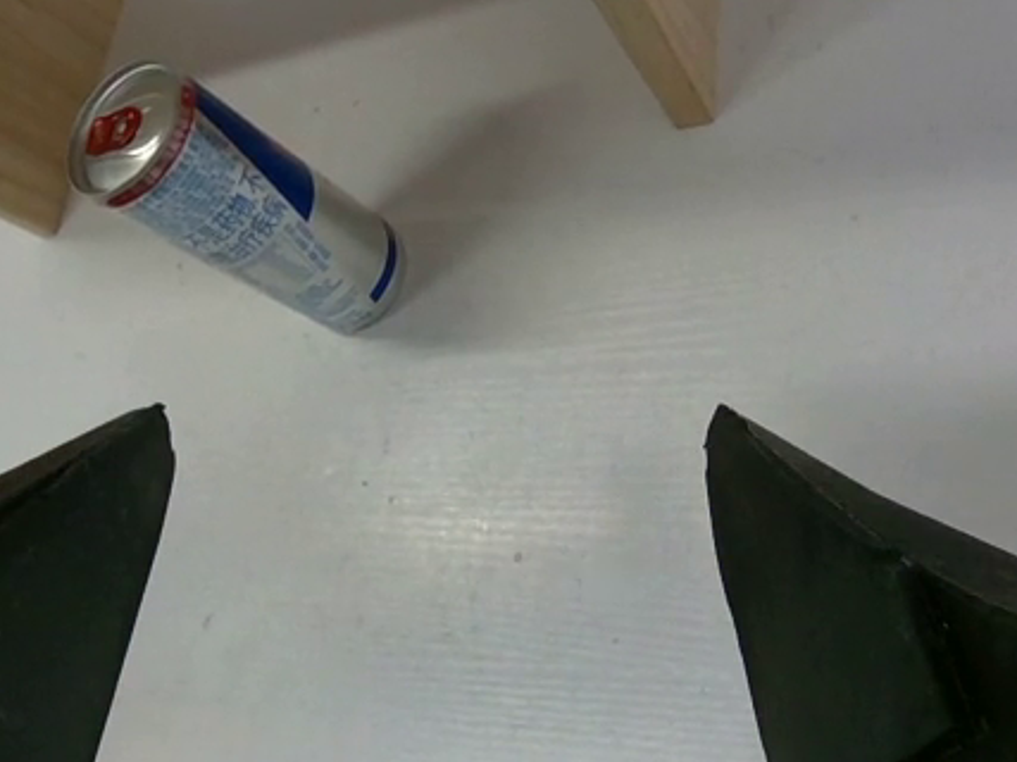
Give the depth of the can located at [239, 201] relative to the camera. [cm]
31.9 cm

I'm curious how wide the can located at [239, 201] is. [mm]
49 mm

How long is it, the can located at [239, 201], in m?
0.136 m

